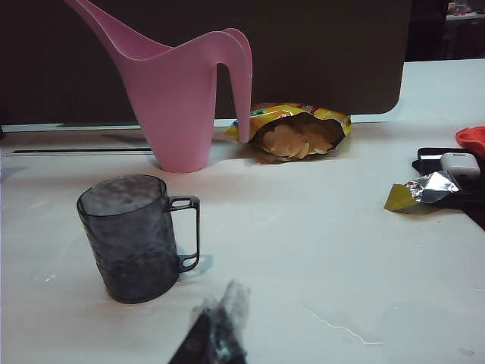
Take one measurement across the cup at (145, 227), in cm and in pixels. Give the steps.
Real size ≈ 11.7 cm
Endpoints: (127, 176), (168, 289)
Apparent size = √((168 - 127)² + (289 - 176)²) = 120 px
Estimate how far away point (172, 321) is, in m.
0.30
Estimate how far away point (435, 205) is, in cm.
43.2
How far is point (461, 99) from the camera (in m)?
0.84
